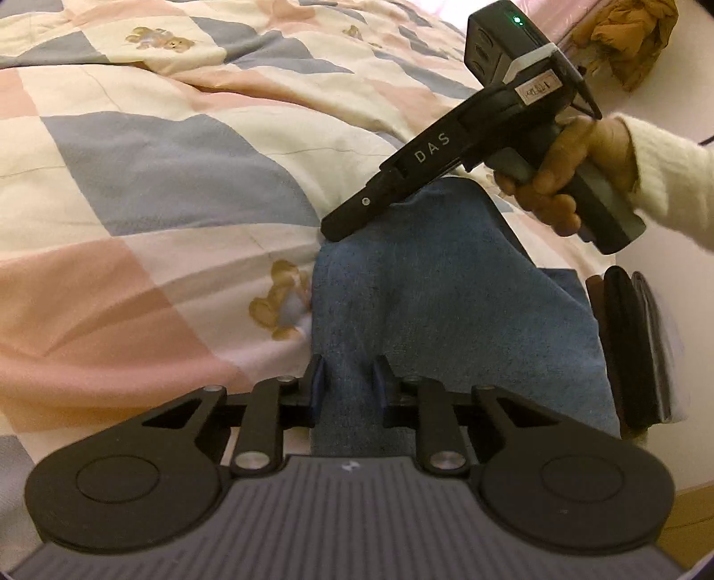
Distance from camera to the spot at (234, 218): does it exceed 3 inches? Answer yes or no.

Yes

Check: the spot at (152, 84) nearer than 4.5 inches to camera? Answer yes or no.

No

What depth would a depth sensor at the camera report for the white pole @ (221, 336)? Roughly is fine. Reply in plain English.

This image doesn't seem to have a white pole in it.

